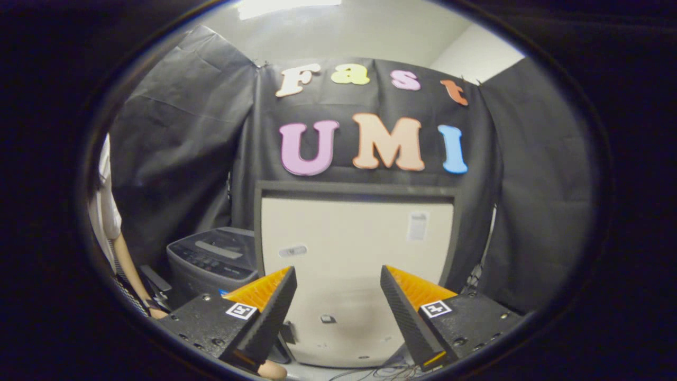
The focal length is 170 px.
Question: I'd like the distance from the camera to the surface at 393,199. Use inches. A rough figure will do. Answer in JSON.
Answer: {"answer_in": 10}

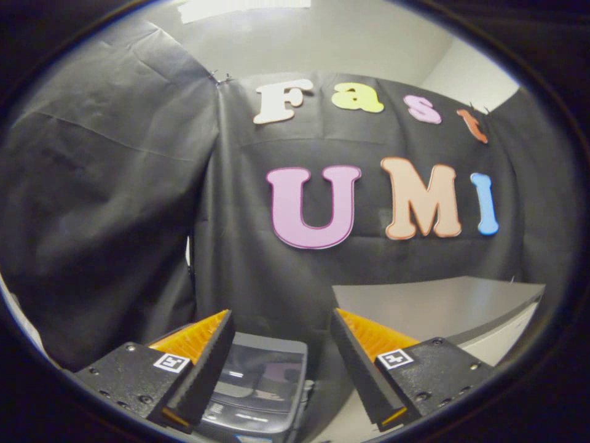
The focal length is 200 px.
Question: I'd like the distance from the camera to the surface at 297,204. Use inches. A rough figure will do. Answer in JSON.
Answer: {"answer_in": 25}

